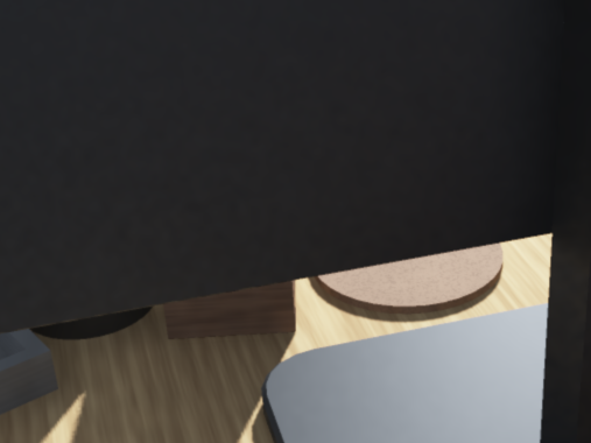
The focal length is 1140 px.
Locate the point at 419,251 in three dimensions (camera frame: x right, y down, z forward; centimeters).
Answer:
(3.6, 0.9, 33.5)

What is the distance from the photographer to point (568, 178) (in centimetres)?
32.3

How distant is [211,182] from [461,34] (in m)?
0.08

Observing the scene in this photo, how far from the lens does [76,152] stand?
11.63 inches

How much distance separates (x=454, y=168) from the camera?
1.064 feet

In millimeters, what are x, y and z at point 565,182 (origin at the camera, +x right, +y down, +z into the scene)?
(78, -11, 325)

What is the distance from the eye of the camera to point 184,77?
0.961 feet

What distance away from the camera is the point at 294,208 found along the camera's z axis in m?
0.32

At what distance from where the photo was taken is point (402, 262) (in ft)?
1.69

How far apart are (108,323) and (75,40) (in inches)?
8.73

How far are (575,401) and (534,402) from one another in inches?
2.66

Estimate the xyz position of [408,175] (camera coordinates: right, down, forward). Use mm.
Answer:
(32, -13, 322)

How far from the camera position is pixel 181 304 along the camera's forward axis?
471mm

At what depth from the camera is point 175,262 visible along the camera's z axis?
31.7 centimetres

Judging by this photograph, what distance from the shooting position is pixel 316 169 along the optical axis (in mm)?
314
